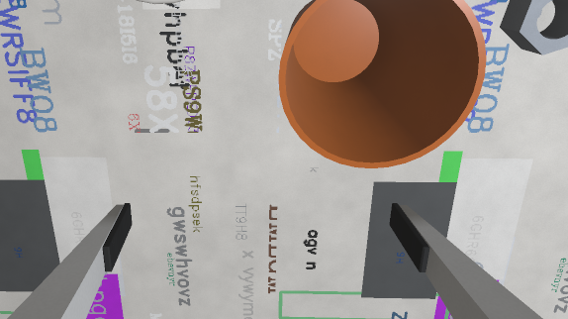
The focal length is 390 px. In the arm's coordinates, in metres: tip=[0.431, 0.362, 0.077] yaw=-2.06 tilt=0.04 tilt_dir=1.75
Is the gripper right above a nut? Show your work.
Nut: pixel (563, 22)
Going straight down, the gripper lands at: (256, 114)
Offset right in the picture: about 0.188 m
Offset up in the picture: about 0.067 m
Picture right, in the arm's axes = (cos(yaw), sin(yaw)) = (cos(-2.06), sin(-2.06)) = (-0.470, -0.883)
Picture up, in the arm's axes = (-sin(yaw), cos(yaw)) = (0.883, -0.470)
Move = offset right * picture right + offset up * picture up = 0.188 * (-0.470, -0.883) + 0.067 * (0.883, -0.470) = (-0.029, -0.197) m
Target = tip + move = (0.431, 0.362) + (-0.029, -0.197) = (0.402, 0.165) m
Length of the move = sqrt((-0.029)^2 + (-0.197)^2) = 0.199 m
Lined up (within 0.02 m)? 0.199 >= 0.02, so no
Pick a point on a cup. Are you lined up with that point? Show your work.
Cup: pixel (382, 68)
Going straight down, the gripper lands at: (256, 114)
Offset right in the picture: about 0.078 m
Offset up in the picture: about 0.039 m
Picture right, in the arm's axes = (cos(yaw), sin(yaw)) = (cos(-2.06), sin(-2.06)) = (-0.470, -0.883)
Picture up, in the arm's axes = (-sin(yaw), cos(yaw)) = (0.883, -0.470)
Move = offset right * picture right + offset up * picture up = 0.078 * (-0.470, -0.883) + 0.039 * (0.883, -0.470) = (-0.002, -0.087) m
Target = tip + move = (0.431, 0.362) + (-0.002, -0.087) = (0.429, 0.275) m
Length of the move = sqrt((-0.002)^2 + (-0.087)^2) = 0.087 m
Lined up (within 0.02 m)? 0.087 >= 0.02, so no
